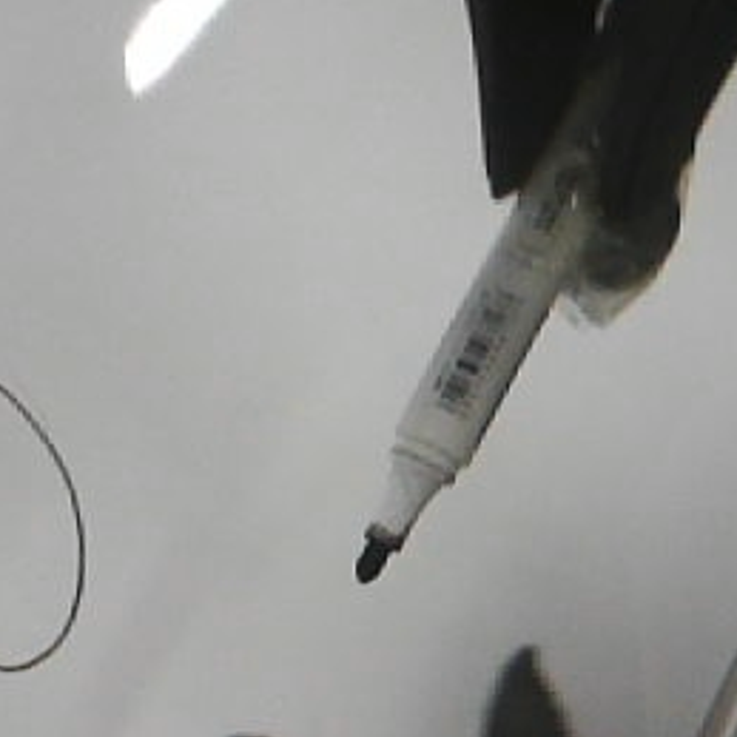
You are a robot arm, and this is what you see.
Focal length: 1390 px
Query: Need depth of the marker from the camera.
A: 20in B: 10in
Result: B
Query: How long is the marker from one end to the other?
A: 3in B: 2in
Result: A
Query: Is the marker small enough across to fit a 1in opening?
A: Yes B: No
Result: A
